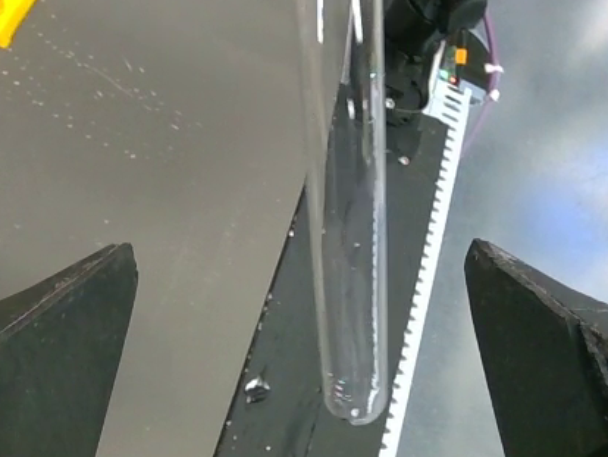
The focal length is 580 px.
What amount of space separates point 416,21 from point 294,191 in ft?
0.576

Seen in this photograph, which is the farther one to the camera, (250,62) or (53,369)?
(250,62)

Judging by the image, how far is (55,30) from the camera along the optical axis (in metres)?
0.440

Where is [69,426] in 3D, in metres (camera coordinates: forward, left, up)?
(0.111, 0.044, -0.038)

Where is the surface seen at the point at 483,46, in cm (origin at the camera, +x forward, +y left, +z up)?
(57.6, -18.4, 18.6)

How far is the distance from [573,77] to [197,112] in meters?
0.411

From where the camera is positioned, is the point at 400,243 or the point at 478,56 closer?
the point at 400,243

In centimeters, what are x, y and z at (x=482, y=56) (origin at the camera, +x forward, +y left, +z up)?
(57.2, -18.1, 17.4)

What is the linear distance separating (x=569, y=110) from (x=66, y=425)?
60.1 centimetres

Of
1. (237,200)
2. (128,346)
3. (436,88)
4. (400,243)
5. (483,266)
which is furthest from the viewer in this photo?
(436,88)

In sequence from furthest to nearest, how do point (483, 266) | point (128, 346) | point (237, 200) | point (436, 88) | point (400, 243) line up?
point (436, 88) > point (400, 243) > point (237, 200) > point (128, 346) > point (483, 266)

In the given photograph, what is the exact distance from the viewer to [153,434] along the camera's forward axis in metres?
0.392

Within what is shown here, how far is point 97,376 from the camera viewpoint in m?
0.125

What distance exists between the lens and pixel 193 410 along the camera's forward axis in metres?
0.404

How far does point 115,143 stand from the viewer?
1.421 feet

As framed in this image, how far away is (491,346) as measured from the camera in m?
0.132

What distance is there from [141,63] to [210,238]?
15.6cm

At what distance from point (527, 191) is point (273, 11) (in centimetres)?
29.3

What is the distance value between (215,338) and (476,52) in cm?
38.4

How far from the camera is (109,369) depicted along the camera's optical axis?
0.434 feet

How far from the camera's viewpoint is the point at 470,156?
0.536 m

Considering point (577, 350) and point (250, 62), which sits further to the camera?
point (250, 62)

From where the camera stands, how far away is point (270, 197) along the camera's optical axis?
0.463 meters
